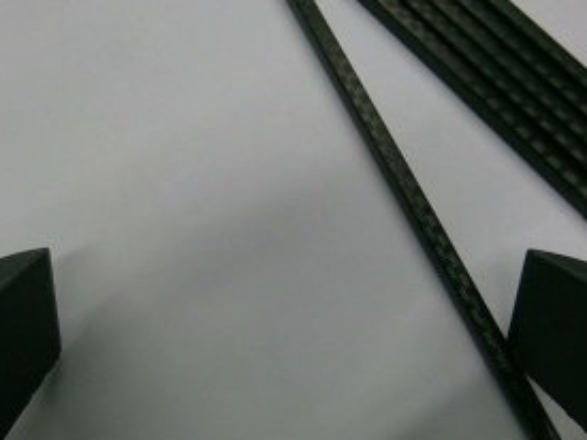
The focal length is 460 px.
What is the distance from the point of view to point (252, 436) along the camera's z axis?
9.4 centimetres

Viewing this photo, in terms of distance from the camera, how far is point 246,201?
0.113 meters

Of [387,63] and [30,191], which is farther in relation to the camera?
[387,63]

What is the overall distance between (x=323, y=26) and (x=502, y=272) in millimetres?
80

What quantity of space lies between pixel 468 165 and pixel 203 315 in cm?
7.4

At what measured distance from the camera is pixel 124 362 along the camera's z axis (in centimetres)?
9.7

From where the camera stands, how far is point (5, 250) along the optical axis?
0.340 ft

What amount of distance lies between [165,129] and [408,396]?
0.281 feet

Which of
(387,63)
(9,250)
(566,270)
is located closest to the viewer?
(566,270)

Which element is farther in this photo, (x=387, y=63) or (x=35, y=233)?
(x=387, y=63)

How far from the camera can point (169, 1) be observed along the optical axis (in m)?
0.135

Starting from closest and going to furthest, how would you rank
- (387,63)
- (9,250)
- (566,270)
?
(566,270)
(9,250)
(387,63)

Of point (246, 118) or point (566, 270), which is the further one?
point (246, 118)

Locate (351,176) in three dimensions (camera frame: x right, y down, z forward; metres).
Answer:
(0.014, -0.011, 0.117)

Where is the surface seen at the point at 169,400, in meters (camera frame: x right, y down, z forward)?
(-0.026, 0.038, 0.095)

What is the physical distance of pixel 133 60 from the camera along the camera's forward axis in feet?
0.414

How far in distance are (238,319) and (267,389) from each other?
0.016 metres

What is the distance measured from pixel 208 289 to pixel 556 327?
0.067 meters

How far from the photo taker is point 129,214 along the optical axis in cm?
10.9

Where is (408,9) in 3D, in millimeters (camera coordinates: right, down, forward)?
(32, -59, 136)

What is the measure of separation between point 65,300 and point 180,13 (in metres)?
0.087

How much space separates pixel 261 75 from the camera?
12.7cm

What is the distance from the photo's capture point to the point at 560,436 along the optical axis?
0.096 metres
